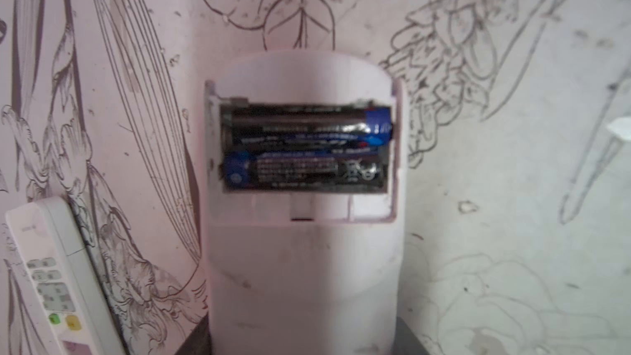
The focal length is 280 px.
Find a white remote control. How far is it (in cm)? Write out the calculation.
Pixel: (303, 275)
Edge pixels: (204, 239), (404, 239)
Apparent span = 404 - 204 = 200 px
Actual span ≈ 5.4 cm
Depth = focal length · actual span / apparent span = 280 · 5.4 / 200 = 7.6 cm
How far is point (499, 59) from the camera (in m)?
0.071
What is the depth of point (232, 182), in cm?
7.6
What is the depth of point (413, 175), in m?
0.087
